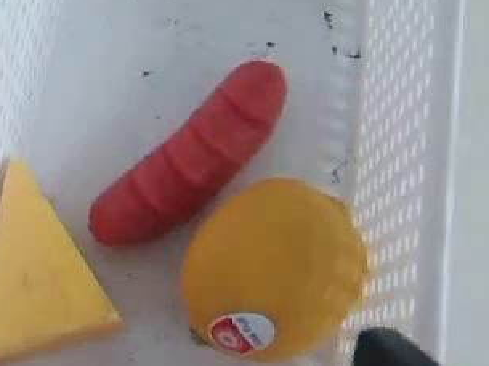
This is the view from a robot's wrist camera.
Give me the width of the red sausage, please. (Unit: millimeters) No need to be exact.
26 millimeters
Measure how far the red sausage seen at (172, 183) and the lemon seen at (276, 268) are from each other. (Unit: millimeters) No need to be exact.
55 millimeters
How much is the width of the lemon? (Unit: millimeters) No need to be exact.
63 millimeters
How long is the red sausage, measured along its longest visible side? (Unit: millimeters) No need to be exact.
91 millimeters
